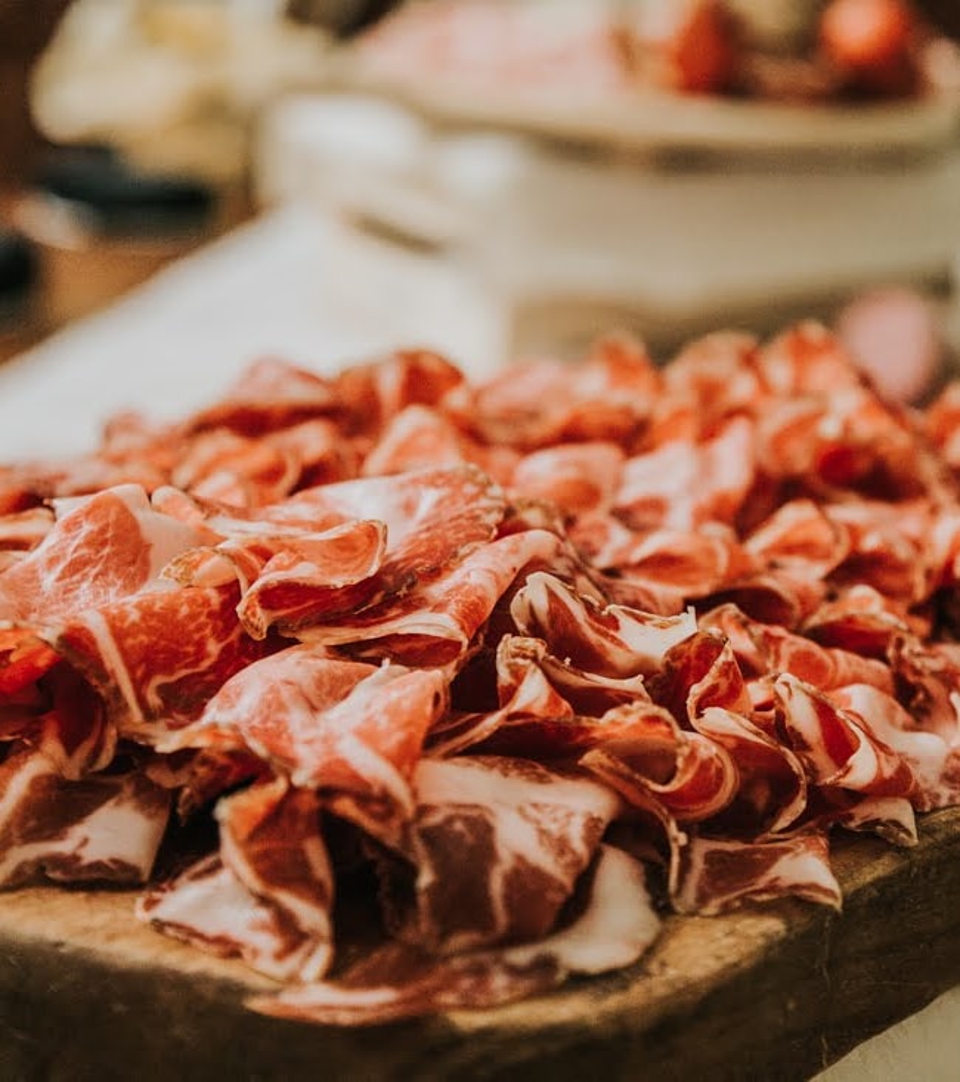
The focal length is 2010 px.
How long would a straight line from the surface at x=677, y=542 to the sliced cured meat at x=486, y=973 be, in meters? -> Around 0.181 m.
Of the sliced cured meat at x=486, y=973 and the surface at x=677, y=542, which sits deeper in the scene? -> The surface at x=677, y=542 is the farther one.
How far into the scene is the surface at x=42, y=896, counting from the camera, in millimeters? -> The surface at x=42, y=896 sits about 497 mm away.
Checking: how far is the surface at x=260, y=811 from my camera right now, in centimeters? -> Estimated at 47.2 cm.
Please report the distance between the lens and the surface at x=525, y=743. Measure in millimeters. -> Around 511 mm.
